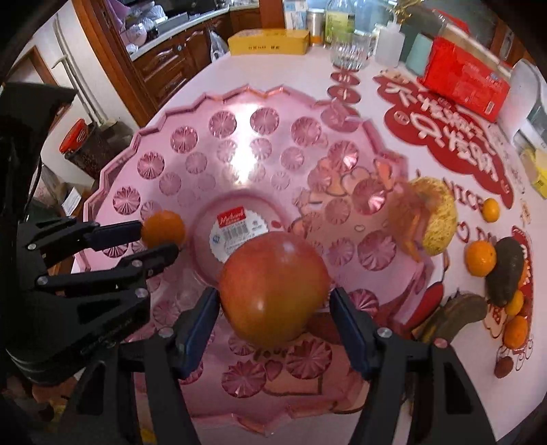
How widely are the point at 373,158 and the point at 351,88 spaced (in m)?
0.236

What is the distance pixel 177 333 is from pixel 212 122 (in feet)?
0.635

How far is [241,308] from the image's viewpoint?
91mm

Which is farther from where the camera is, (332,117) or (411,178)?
(411,178)

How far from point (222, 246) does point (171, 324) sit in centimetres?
8.1

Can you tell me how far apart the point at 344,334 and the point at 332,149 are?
14.7 cm

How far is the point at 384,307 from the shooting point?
107 mm

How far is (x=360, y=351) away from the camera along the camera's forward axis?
0.067m

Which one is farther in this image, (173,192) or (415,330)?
(173,192)

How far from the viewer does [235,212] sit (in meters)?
0.192

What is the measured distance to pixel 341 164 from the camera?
164 mm

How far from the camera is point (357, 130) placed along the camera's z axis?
0.147m

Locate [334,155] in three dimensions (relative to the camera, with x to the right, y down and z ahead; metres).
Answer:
(0.052, -0.069, 0.166)

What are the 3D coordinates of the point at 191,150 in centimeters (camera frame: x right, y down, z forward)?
(-8.5, -8.7, 18.9)

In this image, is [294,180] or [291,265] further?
[294,180]

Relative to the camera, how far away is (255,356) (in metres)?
0.122

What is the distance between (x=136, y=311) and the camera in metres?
0.075

